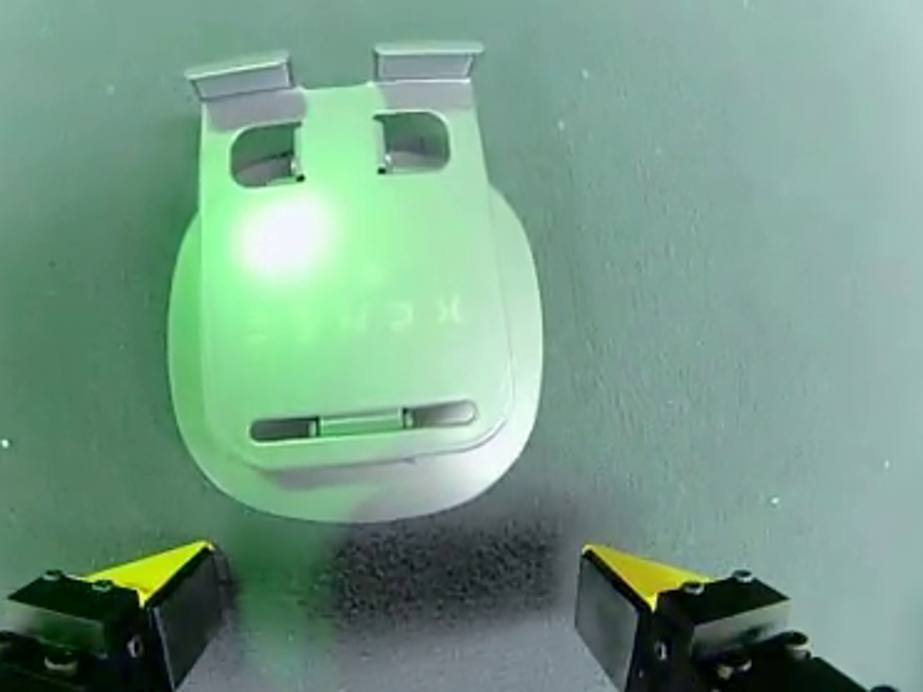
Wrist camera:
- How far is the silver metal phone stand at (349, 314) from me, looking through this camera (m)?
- around 0.10 metres
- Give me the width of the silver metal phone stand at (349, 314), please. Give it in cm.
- around 8 centimetres
